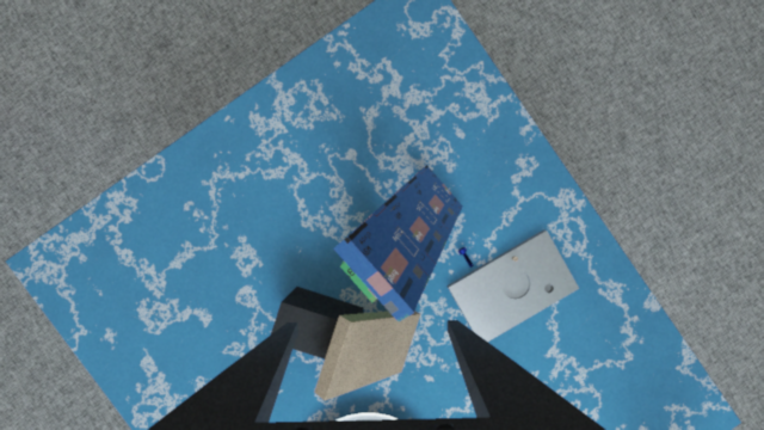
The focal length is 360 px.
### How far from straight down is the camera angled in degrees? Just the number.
2

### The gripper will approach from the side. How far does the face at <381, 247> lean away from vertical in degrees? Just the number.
29

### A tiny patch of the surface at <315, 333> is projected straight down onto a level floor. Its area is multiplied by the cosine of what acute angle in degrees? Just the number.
0

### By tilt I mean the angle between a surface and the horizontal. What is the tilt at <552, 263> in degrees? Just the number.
0

